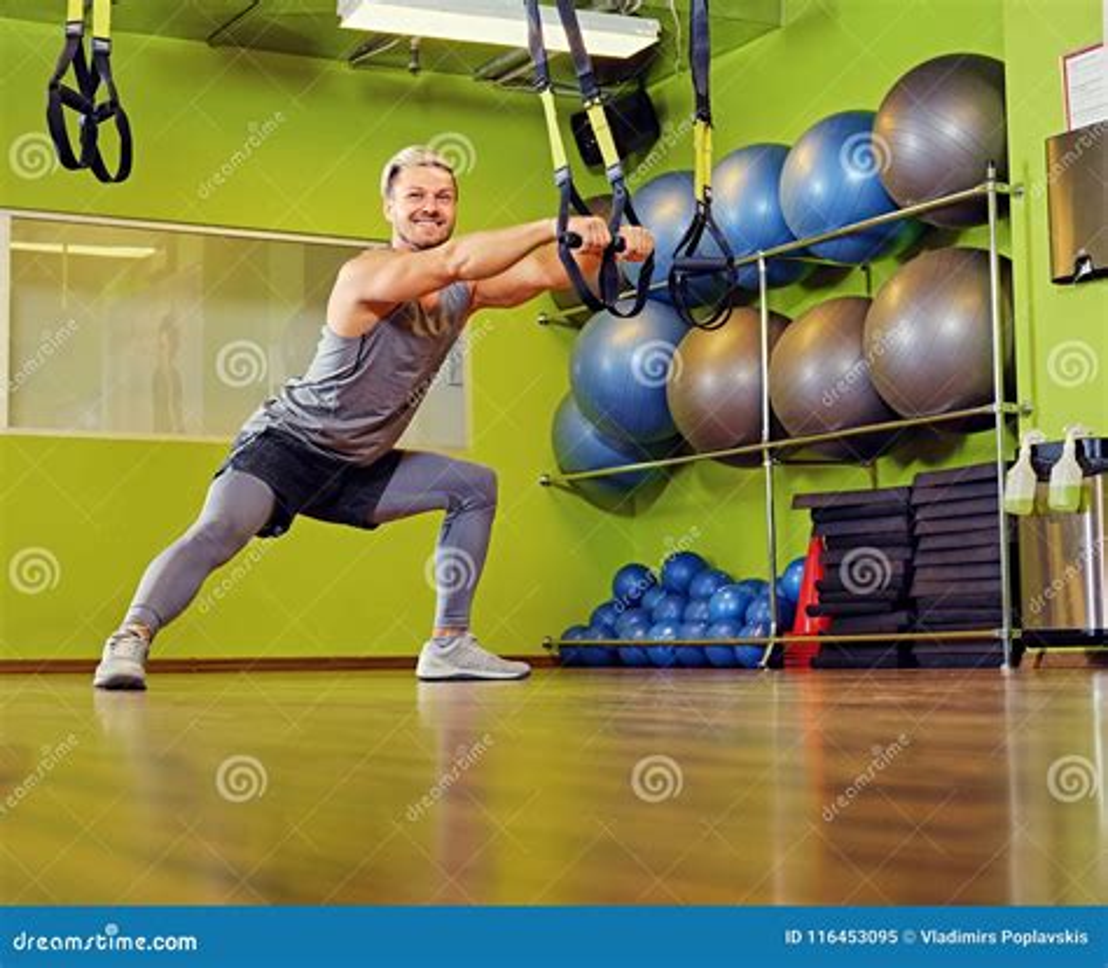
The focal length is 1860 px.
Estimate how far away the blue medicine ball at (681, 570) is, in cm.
719.7
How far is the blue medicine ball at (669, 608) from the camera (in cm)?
702.9
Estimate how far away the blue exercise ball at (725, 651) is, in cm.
657.0
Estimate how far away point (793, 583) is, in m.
6.453
